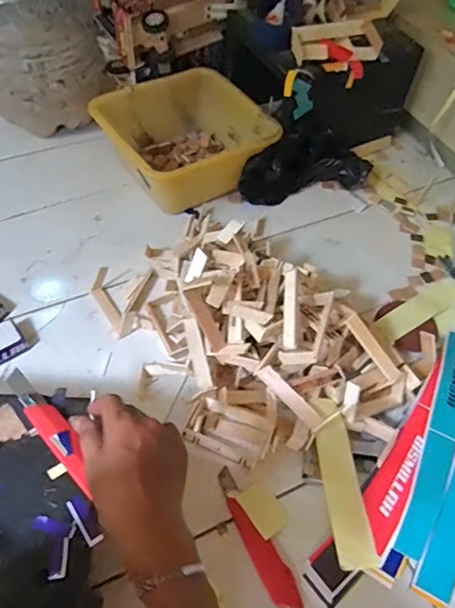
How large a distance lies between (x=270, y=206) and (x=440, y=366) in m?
0.410

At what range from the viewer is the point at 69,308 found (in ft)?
2.454

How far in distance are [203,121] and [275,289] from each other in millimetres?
481

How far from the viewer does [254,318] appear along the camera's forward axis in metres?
0.610

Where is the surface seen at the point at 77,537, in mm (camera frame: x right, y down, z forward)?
(-136, 212, 440)

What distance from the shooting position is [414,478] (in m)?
0.584

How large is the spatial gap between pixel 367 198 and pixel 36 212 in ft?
2.008

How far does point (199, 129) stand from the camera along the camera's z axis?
0.987 meters

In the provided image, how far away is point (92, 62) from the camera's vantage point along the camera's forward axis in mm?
952

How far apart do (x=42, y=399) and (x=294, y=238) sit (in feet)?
1.678

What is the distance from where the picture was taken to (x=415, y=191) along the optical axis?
36.45 inches

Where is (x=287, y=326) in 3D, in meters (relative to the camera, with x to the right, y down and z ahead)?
(0.076, 0.028, 0.605)

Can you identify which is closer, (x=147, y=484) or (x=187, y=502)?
(x=147, y=484)

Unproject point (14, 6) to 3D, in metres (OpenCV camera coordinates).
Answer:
(-0.344, -0.479, 0.779)

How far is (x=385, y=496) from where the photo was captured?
57.8 centimetres

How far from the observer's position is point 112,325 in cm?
73.8

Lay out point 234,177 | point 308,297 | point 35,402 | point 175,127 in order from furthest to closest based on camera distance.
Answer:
point 175,127 > point 234,177 > point 308,297 > point 35,402

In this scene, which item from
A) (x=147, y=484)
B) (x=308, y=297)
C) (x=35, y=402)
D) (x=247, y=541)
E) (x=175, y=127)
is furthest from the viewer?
(x=175, y=127)

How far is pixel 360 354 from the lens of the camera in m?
0.681

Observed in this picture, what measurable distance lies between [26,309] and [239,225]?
0.350 m

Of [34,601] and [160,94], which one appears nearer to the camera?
[34,601]

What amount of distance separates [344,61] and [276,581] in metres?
0.778

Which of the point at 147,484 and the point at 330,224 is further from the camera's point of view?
the point at 330,224
